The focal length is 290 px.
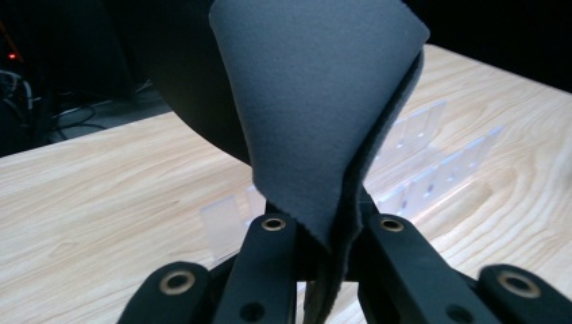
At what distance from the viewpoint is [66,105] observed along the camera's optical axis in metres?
1.557

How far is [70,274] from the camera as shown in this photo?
237mm

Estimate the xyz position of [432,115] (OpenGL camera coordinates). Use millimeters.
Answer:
(166, 55, -331)

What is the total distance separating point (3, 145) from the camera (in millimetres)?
1101

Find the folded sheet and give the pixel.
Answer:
(317,101)

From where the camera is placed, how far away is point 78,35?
1.283 meters

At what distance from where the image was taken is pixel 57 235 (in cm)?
26.5

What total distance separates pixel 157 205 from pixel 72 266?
83mm

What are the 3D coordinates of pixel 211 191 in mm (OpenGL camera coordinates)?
(-81, -29, -310)

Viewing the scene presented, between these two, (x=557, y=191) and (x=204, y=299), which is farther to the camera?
(x=557, y=191)

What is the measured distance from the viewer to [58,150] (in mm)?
354

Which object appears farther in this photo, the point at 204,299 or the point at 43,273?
the point at 43,273

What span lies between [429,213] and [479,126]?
205mm

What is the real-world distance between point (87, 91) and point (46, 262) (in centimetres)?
157.6

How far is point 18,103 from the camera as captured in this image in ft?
4.153

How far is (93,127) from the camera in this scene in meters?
1.493

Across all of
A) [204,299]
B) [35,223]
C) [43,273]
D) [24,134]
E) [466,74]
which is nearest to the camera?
[204,299]

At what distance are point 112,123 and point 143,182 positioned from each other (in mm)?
1447
